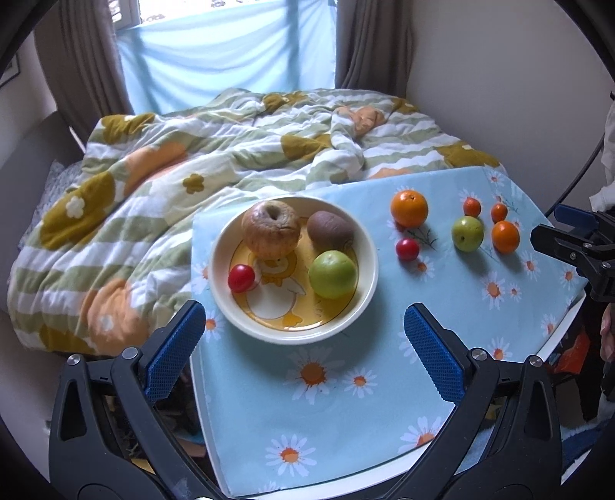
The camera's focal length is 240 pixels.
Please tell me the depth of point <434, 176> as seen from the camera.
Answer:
approx. 42.3 cm
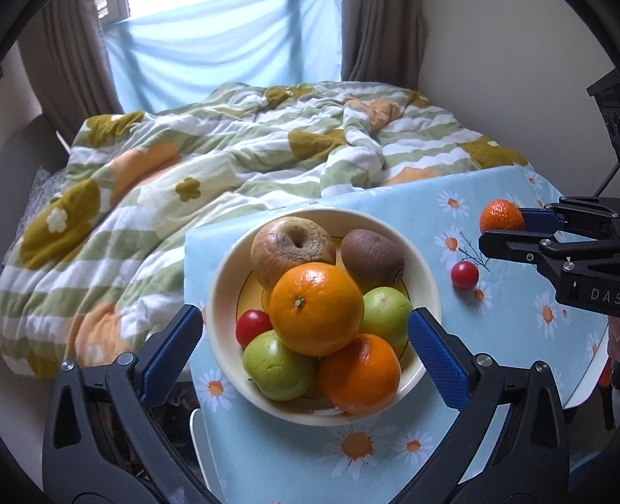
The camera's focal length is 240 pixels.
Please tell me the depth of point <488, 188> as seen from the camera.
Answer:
approx. 32.2 cm
